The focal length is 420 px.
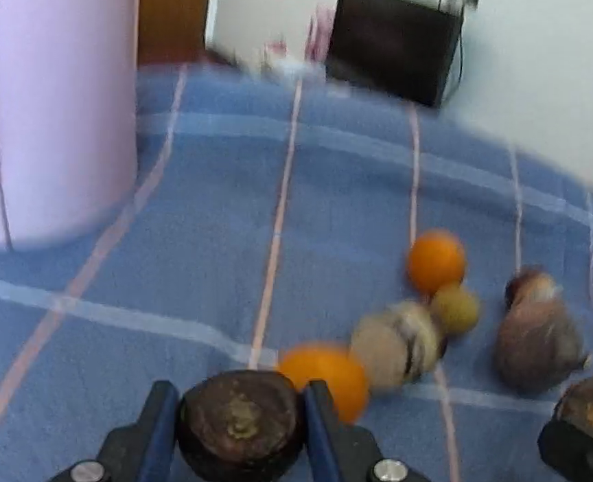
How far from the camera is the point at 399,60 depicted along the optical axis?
158.7 cm

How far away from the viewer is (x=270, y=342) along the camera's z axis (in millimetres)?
178

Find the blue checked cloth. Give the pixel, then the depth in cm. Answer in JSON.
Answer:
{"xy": [46, 366], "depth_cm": 13.7}

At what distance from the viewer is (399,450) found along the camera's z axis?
15.0 cm

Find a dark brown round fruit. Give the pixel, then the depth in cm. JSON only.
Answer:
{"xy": [238, 439], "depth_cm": 9.9}

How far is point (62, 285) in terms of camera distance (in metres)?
0.18

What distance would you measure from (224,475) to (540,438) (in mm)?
111

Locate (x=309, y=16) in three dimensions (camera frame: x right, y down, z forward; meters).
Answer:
(0.120, -1.411, 2.373)

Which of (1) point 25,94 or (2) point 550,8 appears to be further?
(2) point 550,8

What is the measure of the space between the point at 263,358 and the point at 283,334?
1.7 cm

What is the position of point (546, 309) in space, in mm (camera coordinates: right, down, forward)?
(128, 30, 184)

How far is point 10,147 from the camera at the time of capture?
0.17 metres

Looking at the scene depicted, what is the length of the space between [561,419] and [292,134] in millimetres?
242

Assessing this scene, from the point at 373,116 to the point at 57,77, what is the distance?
0.22 metres

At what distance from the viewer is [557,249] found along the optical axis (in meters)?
0.29

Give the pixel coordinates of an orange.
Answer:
[331,375]

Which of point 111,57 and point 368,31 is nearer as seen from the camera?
point 111,57

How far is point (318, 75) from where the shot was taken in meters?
2.01

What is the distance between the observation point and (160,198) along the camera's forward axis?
25.6 cm

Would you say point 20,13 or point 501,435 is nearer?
point 20,13
